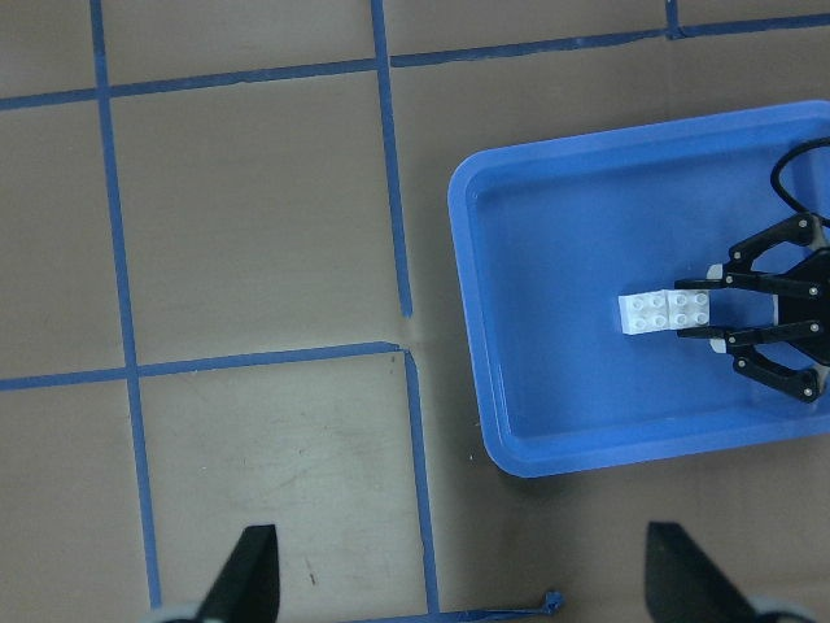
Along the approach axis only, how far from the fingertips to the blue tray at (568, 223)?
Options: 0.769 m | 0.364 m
0.364 m
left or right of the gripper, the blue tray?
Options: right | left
right
